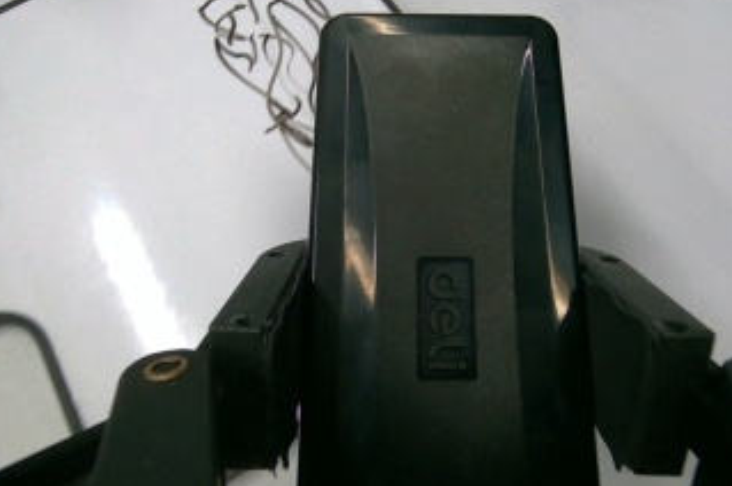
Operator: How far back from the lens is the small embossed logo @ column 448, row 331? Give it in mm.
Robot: 74 millimetres
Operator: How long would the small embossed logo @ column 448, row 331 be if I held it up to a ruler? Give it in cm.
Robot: 1.8 centimetres
